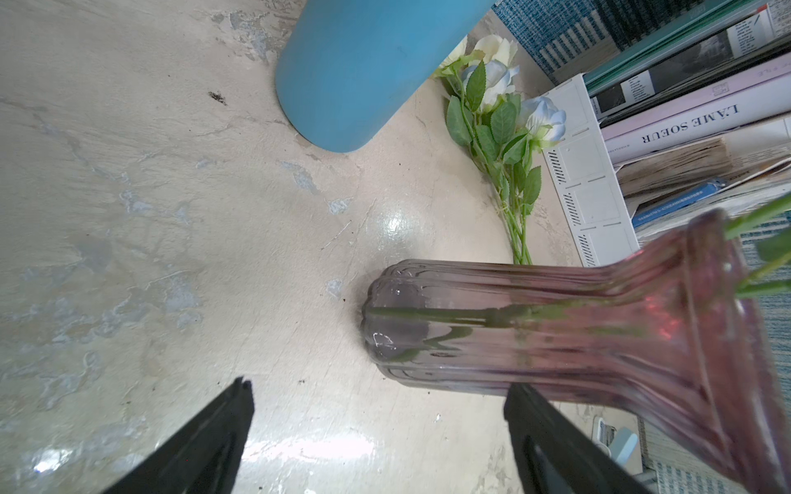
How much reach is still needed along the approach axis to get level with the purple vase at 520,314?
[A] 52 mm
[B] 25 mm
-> [A] 52 mm
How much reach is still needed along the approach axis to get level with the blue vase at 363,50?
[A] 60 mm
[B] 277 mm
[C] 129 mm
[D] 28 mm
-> [C] 129 mm
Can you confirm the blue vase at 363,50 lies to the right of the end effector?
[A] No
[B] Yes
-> [A] No
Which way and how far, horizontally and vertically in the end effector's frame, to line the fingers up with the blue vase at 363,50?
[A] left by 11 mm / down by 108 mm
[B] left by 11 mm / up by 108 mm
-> [B] left by 11 mm / up by 108 mm
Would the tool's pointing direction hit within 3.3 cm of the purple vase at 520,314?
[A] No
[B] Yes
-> [A] No
